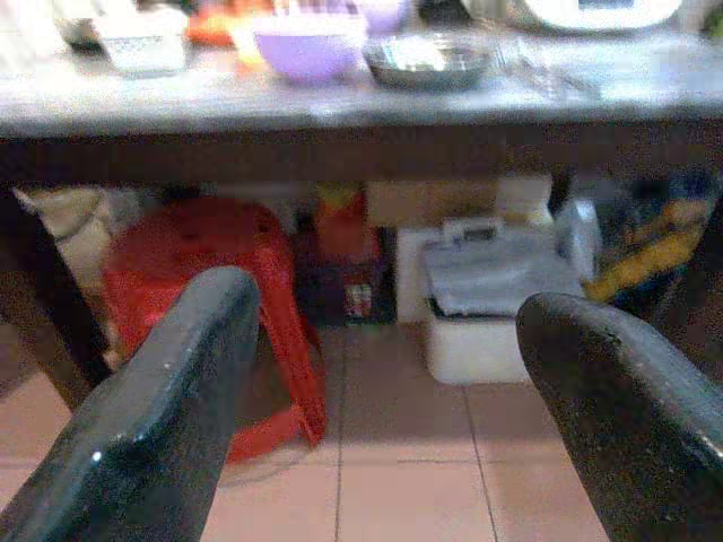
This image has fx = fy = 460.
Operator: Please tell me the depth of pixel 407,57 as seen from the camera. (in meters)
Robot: 0.563
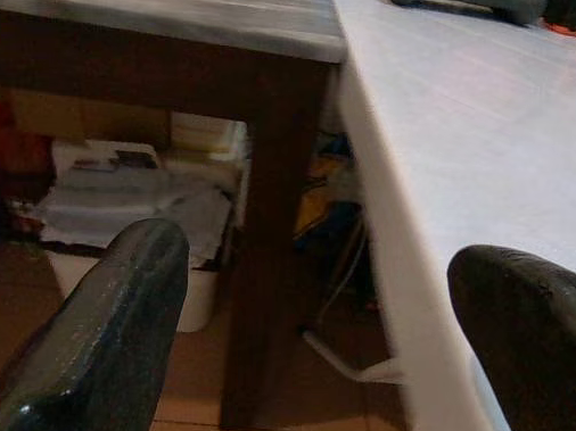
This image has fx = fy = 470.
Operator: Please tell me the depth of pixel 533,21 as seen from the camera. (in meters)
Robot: 0.582
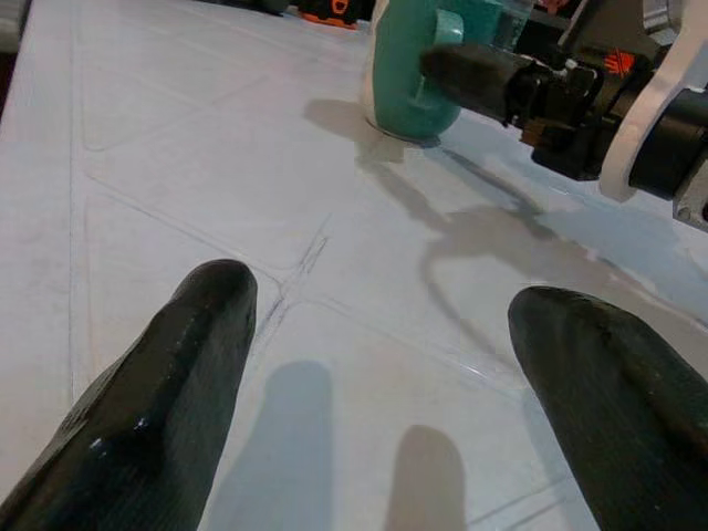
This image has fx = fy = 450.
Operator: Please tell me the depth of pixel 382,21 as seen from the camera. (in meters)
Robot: 0.287
